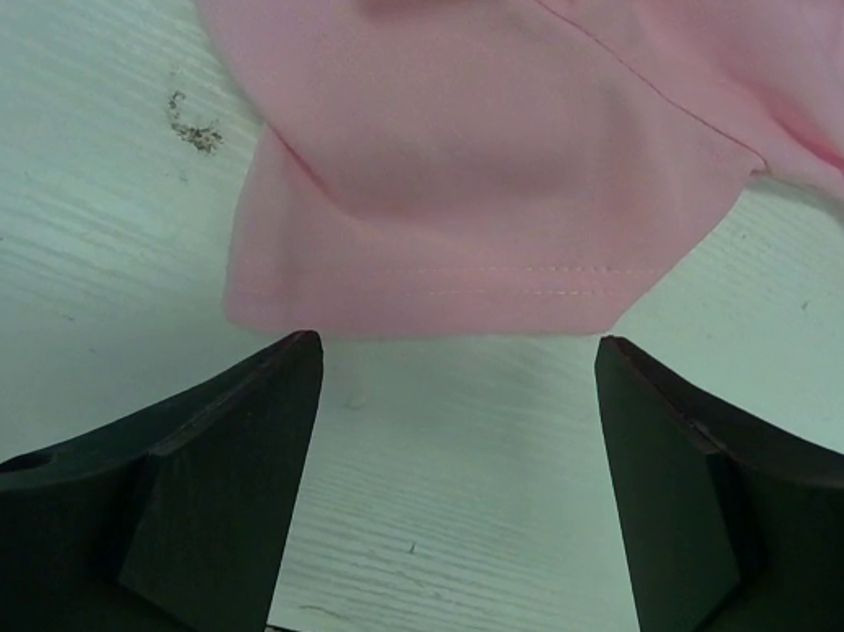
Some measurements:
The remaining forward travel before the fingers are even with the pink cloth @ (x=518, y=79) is 6.1 cm.
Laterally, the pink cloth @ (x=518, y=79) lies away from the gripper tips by 1.5 cm right.
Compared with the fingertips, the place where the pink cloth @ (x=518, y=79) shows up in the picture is higher.
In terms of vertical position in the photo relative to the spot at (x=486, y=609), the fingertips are further up.
